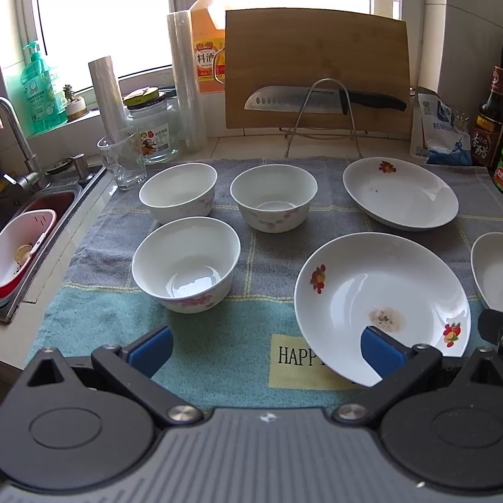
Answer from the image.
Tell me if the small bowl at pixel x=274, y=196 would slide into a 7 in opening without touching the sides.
yes

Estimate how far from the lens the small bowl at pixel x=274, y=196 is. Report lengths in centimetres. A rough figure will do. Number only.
40

